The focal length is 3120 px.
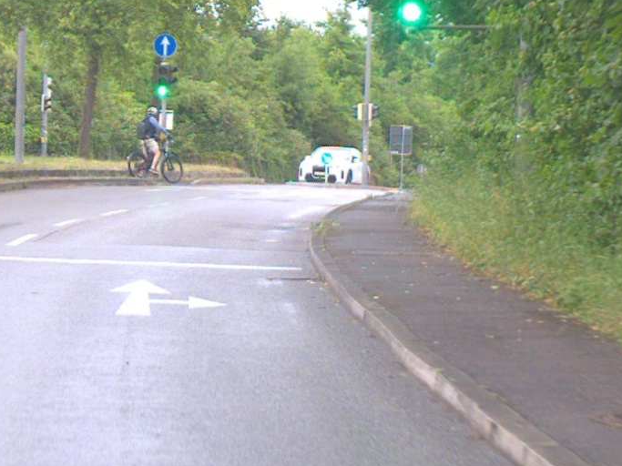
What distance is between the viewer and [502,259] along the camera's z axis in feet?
92.1

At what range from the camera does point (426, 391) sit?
1688cm

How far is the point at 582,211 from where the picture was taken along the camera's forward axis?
28810 mm

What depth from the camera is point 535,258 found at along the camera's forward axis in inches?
1077

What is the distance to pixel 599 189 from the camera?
95.3 ft

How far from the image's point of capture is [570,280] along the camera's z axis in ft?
79.4

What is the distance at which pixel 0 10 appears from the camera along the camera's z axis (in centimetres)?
6048
